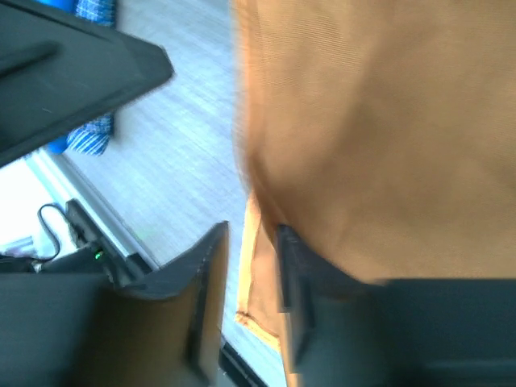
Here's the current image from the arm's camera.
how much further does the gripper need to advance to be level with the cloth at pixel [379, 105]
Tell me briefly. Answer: 2.8 centimeters or so.
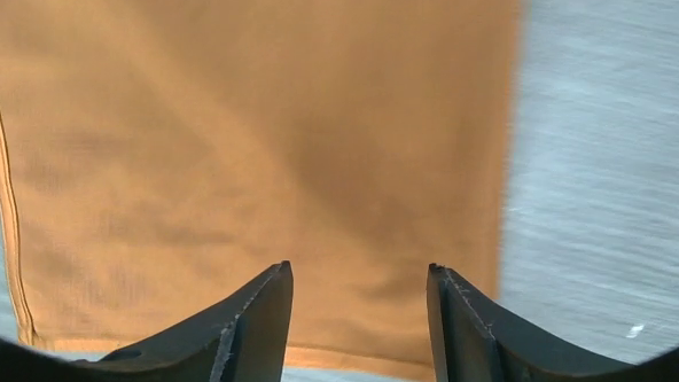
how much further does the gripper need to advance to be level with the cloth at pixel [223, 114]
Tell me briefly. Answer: 8.8 centimeters or so.
